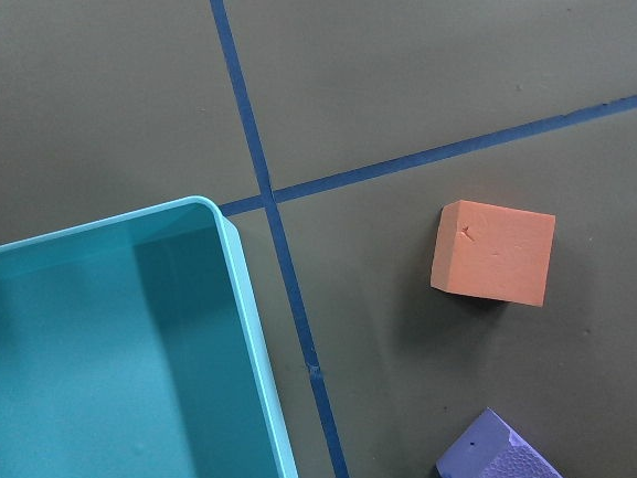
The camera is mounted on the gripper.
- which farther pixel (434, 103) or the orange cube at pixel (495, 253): Pixel (434, 103)
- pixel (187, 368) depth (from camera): 0.39 m
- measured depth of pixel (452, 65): 0.39 m
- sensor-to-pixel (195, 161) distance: 0.39 m
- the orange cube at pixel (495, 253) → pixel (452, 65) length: 0.15 m
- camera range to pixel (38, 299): 0.39 m
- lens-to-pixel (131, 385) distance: 0.39 m
